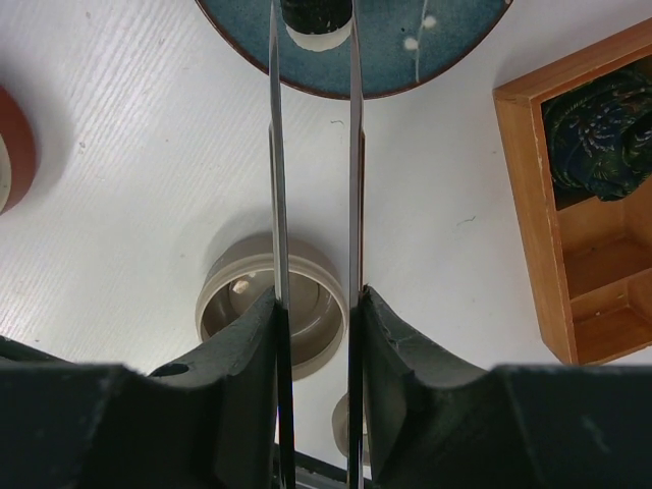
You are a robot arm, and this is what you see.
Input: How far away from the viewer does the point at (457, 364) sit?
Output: The distance between the lens and the point at (457, 364) is 7.6 cm.
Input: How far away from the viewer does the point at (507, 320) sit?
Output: The distance between the lens and the point at (507, 320) is 38.4 cm.
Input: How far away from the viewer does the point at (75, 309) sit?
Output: The distance between the lens and the point at (75, 309) is 32.9 cm.
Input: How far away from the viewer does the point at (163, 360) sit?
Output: The distance between the lens and the point at (163, 360) is 36.3 cm.
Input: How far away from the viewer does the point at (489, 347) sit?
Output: The distance between the lens and the point at (489, 347) is 39.8 cm.
